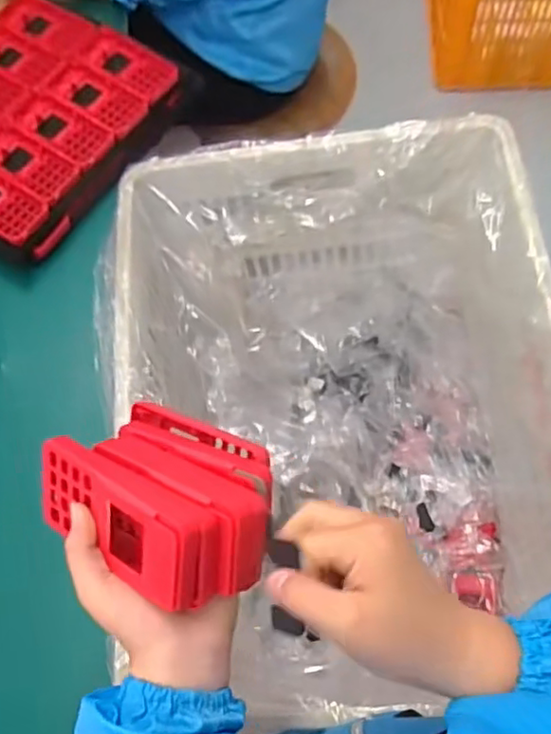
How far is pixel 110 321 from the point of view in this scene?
72.0 cm

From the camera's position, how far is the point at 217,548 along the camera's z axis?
1.073 feet

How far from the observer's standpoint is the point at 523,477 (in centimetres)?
71.4

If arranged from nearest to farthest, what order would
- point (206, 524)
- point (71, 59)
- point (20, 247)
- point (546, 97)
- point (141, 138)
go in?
point (206, 524) → point (20, 247) → point (71, 59) → point (141, 138) → point (546, 97)

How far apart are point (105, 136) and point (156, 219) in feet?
0.366

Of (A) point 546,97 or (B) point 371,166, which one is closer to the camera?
(B) point 371,166

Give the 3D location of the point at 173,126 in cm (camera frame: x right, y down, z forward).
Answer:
(-19.2, -43.2, 132.0)

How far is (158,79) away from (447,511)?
2.188ft

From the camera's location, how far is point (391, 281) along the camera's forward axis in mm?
930

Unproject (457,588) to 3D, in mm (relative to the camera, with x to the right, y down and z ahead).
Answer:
(248, 304, 793)

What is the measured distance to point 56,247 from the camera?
809 mm

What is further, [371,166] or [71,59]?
[71,59]

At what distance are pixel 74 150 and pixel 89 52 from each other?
0.144m

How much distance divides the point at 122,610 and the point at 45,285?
1.777 ft

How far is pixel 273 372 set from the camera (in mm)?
819

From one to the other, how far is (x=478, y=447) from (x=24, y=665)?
63.4 cm

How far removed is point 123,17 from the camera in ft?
3.298

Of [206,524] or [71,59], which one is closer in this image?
[206,524]

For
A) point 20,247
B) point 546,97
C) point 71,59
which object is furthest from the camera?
point 546,97

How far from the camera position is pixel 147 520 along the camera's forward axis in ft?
1.059

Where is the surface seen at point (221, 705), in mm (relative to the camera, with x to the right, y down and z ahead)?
(-32, 199, 333)

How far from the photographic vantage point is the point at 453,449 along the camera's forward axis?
0.872m

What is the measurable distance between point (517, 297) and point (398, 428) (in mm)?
294
